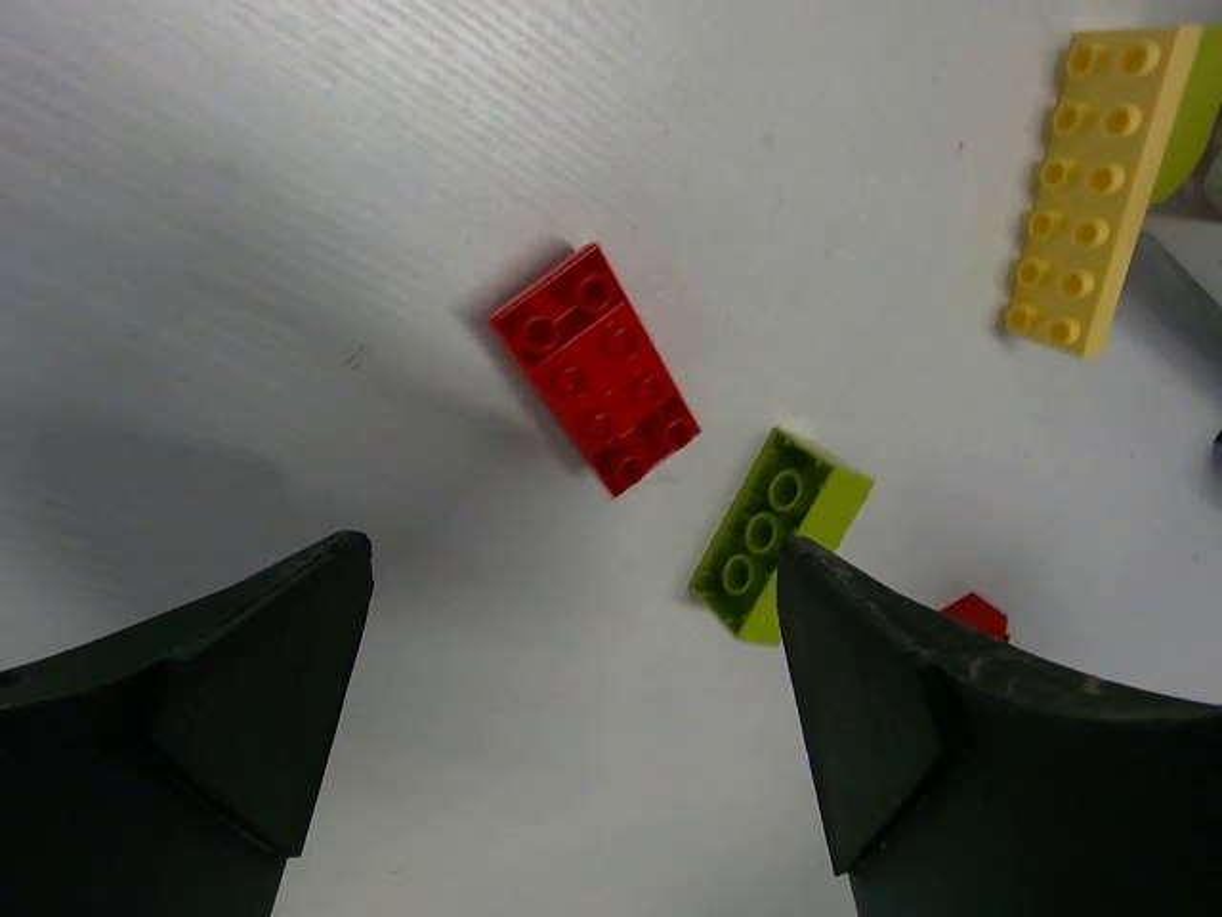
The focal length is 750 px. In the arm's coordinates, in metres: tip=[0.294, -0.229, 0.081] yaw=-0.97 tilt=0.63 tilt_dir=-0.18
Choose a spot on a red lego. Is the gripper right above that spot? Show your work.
Red lego: at (575, 335)
Spot straight below the gripper: (466, 430)
Error right in the image ≈ 0.023 m
Error up in the image ≈ 0.029 m
Image right, in the arm's axes = (cos(yaw), sin(yaw)) = (cos(-0.97), sin(-0.97)) = (0.565, -0.825)
Image up, in the arm's axes = (-sin(yaw), cos(yaw)) = (0.825, 0.565)
Move = error right × image right + error up × image up = 0.023 × (0.565, -0.825) + 0.029 × (0.825, 0.565) = (0.037, -0.003) m
Target = tip + move = (0.294, -0.229) + (0.037, -0.003) = (0.331, -0.232) m
Distance to move = √(0.037² + (-0.003)²) = 0.037 m
Lined up (within 0.02 m)? 0.037 ≥ 0.02, so no
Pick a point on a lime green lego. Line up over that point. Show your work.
Lime green lego: at (795, 491)
Spot straight below the gripper: (466, 430)
Error right in the image ≈ 0.101 m
Error up in the image ≈ -0.034 m
Image right, in the arm's axes = (cos(yaw), sin(yaw)) = (cos(-0.97), sin(-0.97)) = (0.565, -0.825)
Image up, in the arm's axes = (-sin(yaw), cos(yaw)) = (0.825, 0.565)
Move = error right × image right + error up × image up = 0.101 × (0.565, -0.825) + (-0.034) × (0.825, 0.565) = (0.029, -0.103) m
Target = tip + move = (0.294, -0.229) + (0.029, -0.103) = (0.323, -0.332) m
Distance to move = √(0.029² + (-0.103)²) = 0.107 m
Already lined up (within 0.02 m)? 0.107 ≥ 0.02, so no
